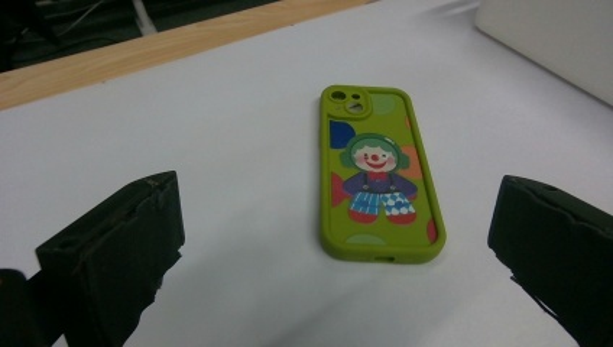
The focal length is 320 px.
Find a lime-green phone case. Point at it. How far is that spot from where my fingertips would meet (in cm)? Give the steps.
Where the fingertips would meet: pixel (333, 194), depth ≈ 11.4 cm
Lime-green phone case: pixel (382, 220), depth ≈ 19.3 cm
Forward = object depth - fingertip depth = 19.3 - 11.4 = 7.9 cm
Right of the fingertips ≈ 3.7 cm
Down from the fingertips ≈ 2.1 cm
Total distance = √(forward² + right² + down²) = √(7.9² + 3.7² + 2.1²) = 9.0 cm
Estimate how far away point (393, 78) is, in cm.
29.6
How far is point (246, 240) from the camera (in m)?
0.19
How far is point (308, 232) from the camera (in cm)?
19.8
